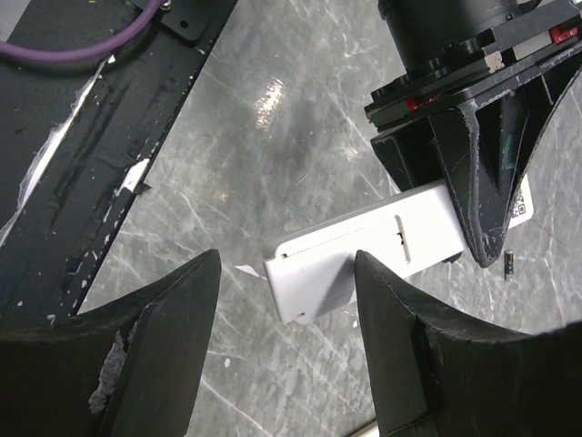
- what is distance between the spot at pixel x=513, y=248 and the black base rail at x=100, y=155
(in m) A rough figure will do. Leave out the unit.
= 0.52
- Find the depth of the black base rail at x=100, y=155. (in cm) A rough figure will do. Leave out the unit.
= 28
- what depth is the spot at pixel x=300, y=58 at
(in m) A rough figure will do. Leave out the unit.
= 0.35
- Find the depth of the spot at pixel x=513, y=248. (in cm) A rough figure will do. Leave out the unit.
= 50
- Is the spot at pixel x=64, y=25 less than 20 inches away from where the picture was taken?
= Yes.
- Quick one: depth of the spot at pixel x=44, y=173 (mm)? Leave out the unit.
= 261
